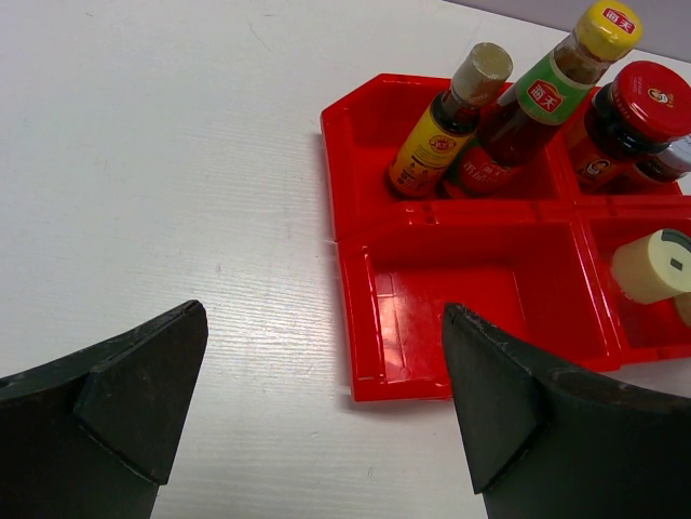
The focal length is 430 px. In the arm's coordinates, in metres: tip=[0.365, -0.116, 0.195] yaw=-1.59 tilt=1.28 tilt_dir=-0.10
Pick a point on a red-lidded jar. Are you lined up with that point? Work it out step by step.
Red-lidded jar: at (639, 112)
Going straight down, the gripper lands at: (273, 374)
Gap right in the picture ≈ 0.225 m
Gap up in the picture ≈ 0.161 m
Picture right, in the arm's axes = (cos(yaw), sin(yaw)) = (cos(-1.59), sin(-1.59)) = (-0.019, -1.000)
Picture up, in the arm's axes = (-sin(yaw), cos(yaw)) = (1.000, -0.019)
Move = gap right · picture right + gap up · picture up = 0.225 · (-0.019, -1.000) + 0.161 · (1.000, -0.019) = (0.157, -0.228) m
New position = tip + move = (0.365, -0.116) + (0.157, -0.228) = (0.522, -0.344) m
Length of the move = √(0.157² + (-0.228)²) = 0.277 m
Lined up (within 0.02 m)? 0.277 ≥ 0.02, so no
